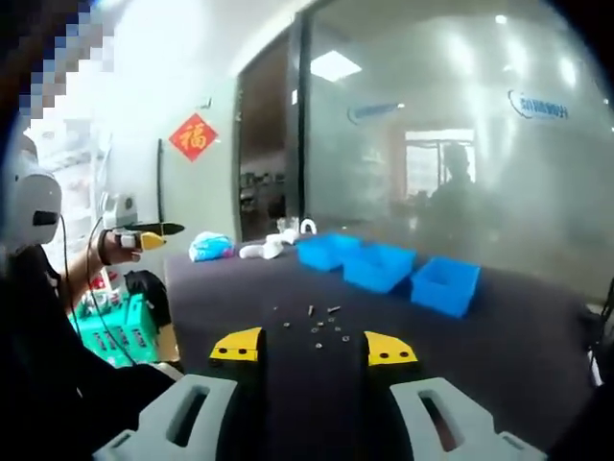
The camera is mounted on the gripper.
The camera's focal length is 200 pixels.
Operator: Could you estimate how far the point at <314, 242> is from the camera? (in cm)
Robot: Approximately 60.8 centimeters
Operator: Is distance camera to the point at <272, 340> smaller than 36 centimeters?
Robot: Yes
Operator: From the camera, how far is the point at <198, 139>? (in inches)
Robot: Approximately 54.5 inches
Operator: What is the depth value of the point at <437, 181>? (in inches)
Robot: Approximately 21.8 inches
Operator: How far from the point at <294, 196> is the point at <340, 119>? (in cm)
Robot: Approximately 44.4 centimeters
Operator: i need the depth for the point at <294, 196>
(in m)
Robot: Approximately 1.016 meters
